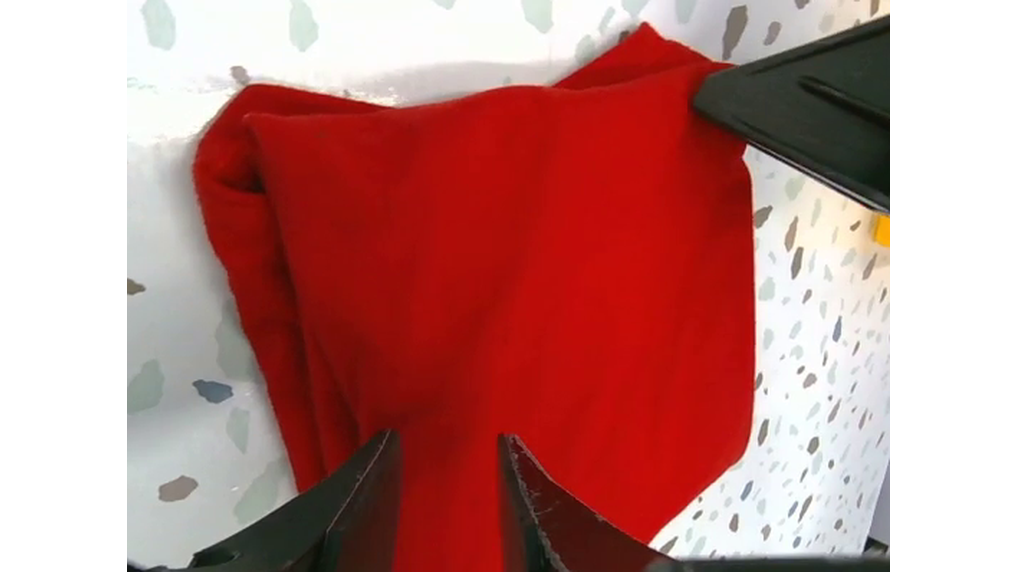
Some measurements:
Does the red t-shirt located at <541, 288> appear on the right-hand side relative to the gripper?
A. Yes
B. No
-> A
